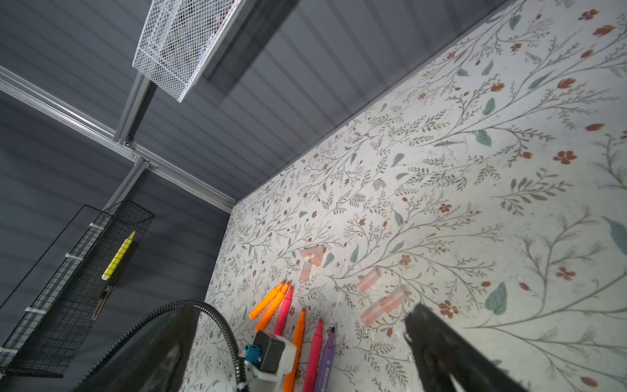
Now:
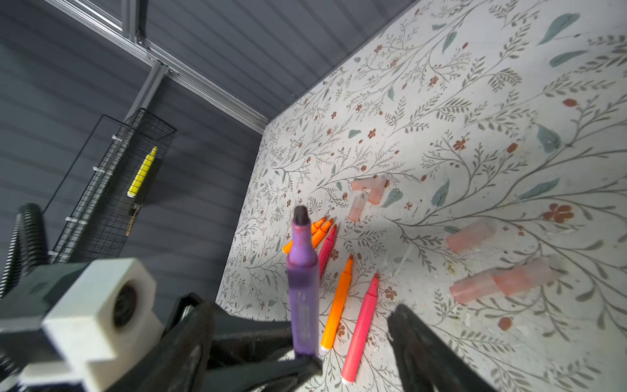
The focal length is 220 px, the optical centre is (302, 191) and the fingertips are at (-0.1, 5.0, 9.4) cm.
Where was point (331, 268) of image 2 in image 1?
[289, 323]
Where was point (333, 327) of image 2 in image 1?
[292, 374]
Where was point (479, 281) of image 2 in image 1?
[374, 307]
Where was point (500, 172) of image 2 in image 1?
[381, 238]
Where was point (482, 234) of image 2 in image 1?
[375, 277]
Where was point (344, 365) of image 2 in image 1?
out of view
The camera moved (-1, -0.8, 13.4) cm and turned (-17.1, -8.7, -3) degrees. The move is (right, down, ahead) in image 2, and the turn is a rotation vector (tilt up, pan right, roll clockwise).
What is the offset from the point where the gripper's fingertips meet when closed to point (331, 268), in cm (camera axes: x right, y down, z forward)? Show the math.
Same point in image 1: (289, 323)
Lens distortion: small, but non-square pixels can throw off triangulation
Estimated depth ≈ 34.3 cm
Right of the camera ≈ 4.6 cm
Down from the camera ≈ 11.3 cm
From the fingertips = (right, down, depth) - fingertips = (4.6, 11.3, 34.3) - (-0.1, 5.0, 9.4) = (4.7, 6.3, 24.9) cm
Between the fingers? no
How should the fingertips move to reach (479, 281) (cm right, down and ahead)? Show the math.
Same point in image 1: (374, 307)
Lens distortion: small
With the camera's turn undone = (374, 307) rotated by (17.1, 8.7, 3) degrees = (399, 241)
Shift in x = 399 - 479 = -80 px
Pixels from centre = 399 - 302 = 97 px
Depth = (focal length * move right - pixels from centre * move ahead) / shift = (220 * (-1) - 97 * 13.4) / (-80) = (-220 - 1299.8) / (-80) = -1519.8 / (-80) = 19.0 cm
Right of the camera ≈ 15.5 cm
Down from the camera ≈ 7.3 cm
From the fingertips = (right, down, depth) - fingertips = (15.5, 7.3, 19.0) - (-0.1, 5.0, 9.4) = (15.6, 2.3, 9.6) cm
Between the fingers? no
